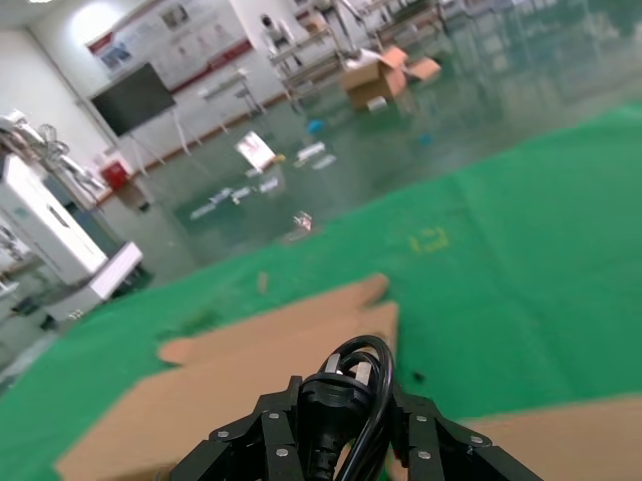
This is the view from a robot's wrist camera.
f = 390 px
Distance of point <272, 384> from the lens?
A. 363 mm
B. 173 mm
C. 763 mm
A. 363 mm

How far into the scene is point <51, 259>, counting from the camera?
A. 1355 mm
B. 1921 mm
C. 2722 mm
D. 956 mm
C. 2722 mm

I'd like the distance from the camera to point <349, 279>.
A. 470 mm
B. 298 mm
A. 470 mm

